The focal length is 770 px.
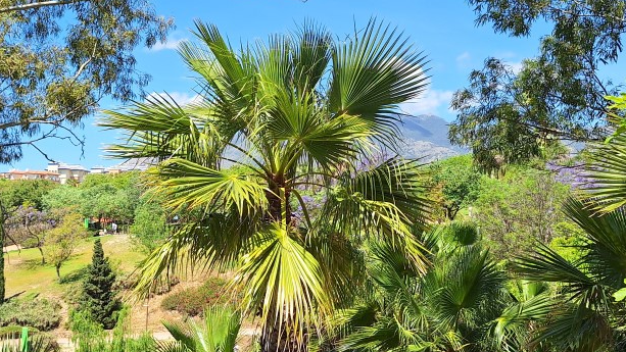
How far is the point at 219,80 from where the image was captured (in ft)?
19.7

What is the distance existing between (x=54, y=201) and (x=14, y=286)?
11557 millimetres

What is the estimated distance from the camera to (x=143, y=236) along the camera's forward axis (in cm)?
3612

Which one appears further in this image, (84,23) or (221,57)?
(84,23)

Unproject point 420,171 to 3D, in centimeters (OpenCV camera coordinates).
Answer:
(83, -3, 614)

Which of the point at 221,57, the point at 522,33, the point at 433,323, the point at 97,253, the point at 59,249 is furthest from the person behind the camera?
the point at 59,249

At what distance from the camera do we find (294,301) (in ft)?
16.5

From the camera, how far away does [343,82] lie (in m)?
6.02

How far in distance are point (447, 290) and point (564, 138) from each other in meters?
3.81

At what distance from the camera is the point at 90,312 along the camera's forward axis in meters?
33.2

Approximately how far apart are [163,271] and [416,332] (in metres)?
3.19

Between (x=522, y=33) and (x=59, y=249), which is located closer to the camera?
(x=522, y=33)

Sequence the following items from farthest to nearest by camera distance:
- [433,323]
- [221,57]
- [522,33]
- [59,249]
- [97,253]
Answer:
[59,249] → [97,253] → [522,33] → [433,323] → [221,57]

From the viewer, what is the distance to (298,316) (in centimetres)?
502

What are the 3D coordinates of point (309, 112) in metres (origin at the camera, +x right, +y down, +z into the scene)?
(-0.03, -0.46, 5.64)

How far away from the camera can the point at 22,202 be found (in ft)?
182

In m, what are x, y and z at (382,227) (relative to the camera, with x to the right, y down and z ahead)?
(0.50, 0.38, 5.76)

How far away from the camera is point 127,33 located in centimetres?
1116

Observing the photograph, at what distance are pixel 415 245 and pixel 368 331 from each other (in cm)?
260

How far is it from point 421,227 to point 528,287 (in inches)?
132

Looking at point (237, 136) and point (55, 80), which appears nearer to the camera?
point (237, 136)

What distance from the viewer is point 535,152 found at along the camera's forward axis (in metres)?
11.3

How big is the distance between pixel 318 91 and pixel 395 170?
33.9 inches
